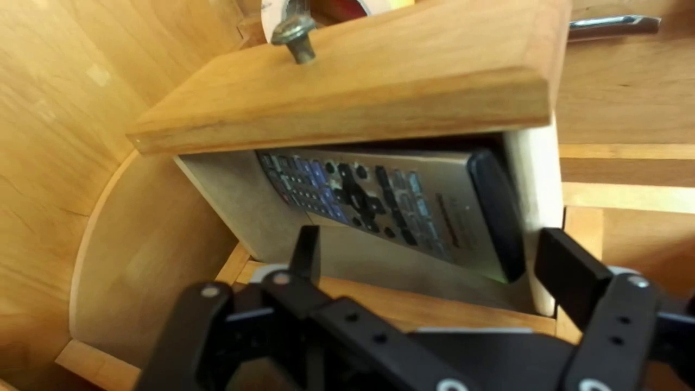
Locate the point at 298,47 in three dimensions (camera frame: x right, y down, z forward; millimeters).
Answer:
(-22, -64, 170)

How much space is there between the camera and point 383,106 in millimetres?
130

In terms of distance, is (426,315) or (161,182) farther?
(161,182)

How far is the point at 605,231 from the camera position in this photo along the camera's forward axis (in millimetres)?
225

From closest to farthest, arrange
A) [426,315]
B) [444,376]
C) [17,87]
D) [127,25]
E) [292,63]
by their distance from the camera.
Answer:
[444,376], [292,63], [426,315], [17,87], [127,25]

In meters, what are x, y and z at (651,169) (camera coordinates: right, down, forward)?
(0.256, -0.023, 0.340)

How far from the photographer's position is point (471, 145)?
13.1 cm

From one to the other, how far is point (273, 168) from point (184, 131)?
4.6 cm

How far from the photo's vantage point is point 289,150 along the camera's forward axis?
0.186 meters

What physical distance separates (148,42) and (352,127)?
0.273 m

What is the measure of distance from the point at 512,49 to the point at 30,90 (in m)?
0.294

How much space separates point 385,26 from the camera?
17.0 cm

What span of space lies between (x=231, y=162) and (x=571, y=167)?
11.94 inches

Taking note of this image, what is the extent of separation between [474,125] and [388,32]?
0.219 feet

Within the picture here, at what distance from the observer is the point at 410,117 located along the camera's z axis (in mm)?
128

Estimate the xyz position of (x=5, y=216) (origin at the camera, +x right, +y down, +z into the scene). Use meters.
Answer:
(-0.217, 0.013, 0.251)

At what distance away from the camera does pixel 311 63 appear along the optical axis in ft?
0.566

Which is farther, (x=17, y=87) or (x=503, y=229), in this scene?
(x=17, y=87)

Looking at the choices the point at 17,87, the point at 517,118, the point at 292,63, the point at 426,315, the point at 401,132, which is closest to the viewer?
the point at 517,118

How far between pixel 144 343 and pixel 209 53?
0.871 feet

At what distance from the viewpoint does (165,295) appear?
1.111 ft

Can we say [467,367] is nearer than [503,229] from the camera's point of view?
Yes

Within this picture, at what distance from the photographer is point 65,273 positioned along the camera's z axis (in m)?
0.281
